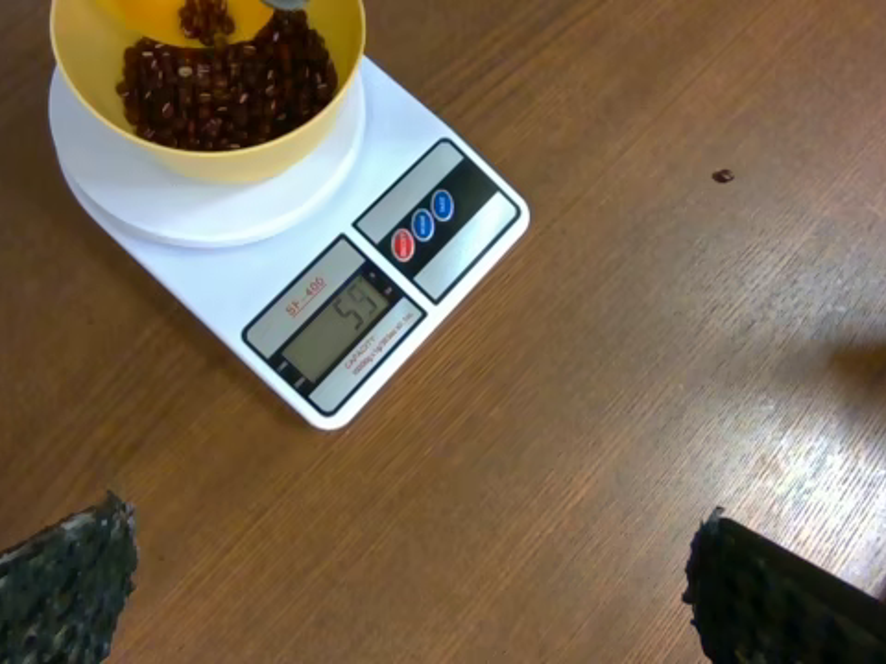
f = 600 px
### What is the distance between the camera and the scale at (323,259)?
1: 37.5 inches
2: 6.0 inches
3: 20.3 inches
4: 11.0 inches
4

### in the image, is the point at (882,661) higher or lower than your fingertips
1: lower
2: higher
1

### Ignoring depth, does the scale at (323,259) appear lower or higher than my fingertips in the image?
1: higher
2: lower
1

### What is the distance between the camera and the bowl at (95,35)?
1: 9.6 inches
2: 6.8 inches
1

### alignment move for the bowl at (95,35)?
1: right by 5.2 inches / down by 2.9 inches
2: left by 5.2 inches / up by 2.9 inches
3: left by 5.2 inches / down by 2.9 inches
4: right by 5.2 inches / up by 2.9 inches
2

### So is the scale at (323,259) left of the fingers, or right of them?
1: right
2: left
2

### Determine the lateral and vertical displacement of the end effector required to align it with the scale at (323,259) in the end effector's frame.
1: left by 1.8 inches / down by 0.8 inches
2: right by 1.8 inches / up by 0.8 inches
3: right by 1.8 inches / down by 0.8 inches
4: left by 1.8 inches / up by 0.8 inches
1

